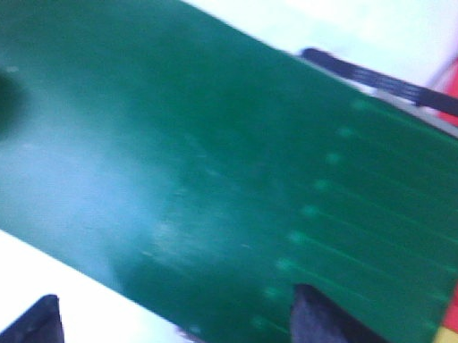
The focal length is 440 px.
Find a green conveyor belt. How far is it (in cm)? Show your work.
Position in the image: (171, 155)
Edge pixels: (110, 286), (237, 32)
Apparent size = √((237 − 110)² + (286 − 32)²) = 284 px
Actual size ≈ 14.2 cm
Distance = focal length × actual size / apparent size = 440 × 14.2 / 284 = 22.0 cm
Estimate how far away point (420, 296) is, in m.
0.21
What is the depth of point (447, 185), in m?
0.22
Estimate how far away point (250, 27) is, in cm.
30.5
